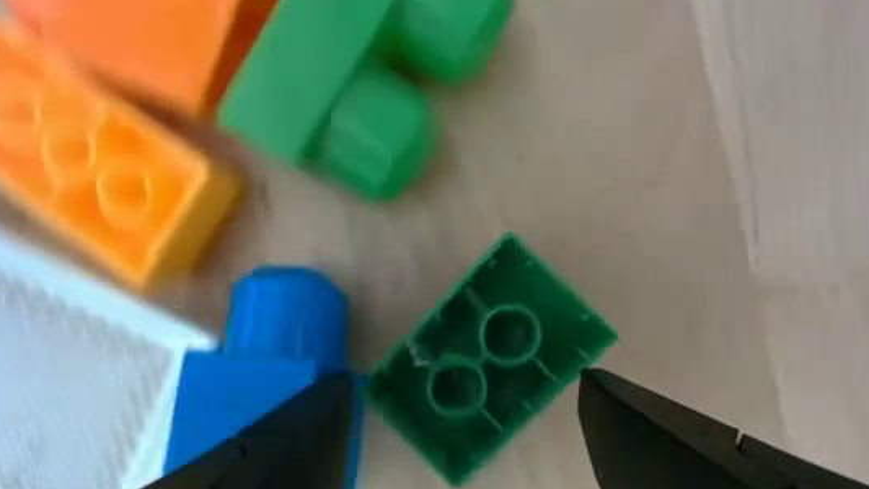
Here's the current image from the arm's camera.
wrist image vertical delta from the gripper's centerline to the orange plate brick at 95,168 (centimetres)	up 4.2
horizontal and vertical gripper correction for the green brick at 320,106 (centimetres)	left 2.8 and up 5.5
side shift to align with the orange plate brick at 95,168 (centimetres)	left 8.2
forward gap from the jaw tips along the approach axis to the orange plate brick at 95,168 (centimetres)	2.3
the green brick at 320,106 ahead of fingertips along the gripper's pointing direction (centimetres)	1.3
